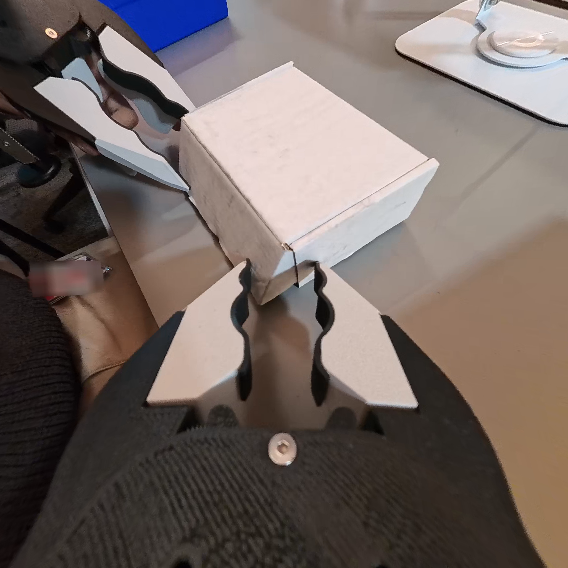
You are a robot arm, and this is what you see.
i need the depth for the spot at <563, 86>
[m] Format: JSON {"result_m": 0.23}
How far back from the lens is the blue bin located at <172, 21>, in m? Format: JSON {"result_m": 0.33}
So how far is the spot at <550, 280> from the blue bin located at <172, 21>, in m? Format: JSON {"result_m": 0.52}
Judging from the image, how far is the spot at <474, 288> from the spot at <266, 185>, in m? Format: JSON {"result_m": 0.16}
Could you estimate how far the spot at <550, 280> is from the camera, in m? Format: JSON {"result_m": 0.16}
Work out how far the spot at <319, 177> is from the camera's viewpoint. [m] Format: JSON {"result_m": 0.14}
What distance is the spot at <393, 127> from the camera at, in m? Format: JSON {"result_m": 0.24}
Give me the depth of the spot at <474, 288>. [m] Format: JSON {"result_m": 0.16}
